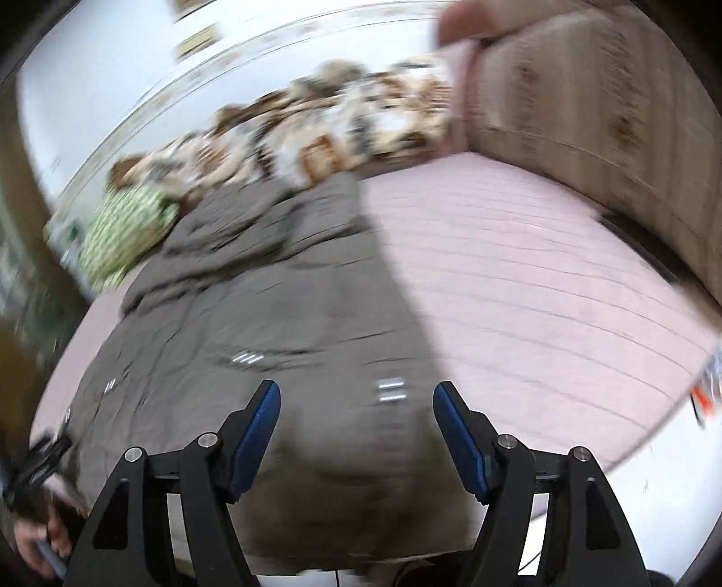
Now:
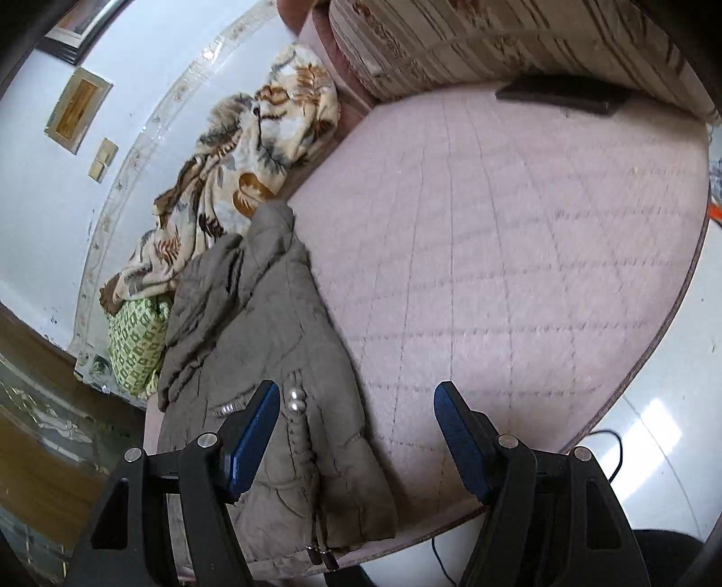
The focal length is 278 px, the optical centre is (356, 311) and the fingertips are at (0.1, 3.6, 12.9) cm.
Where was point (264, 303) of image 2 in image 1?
[322, 267]
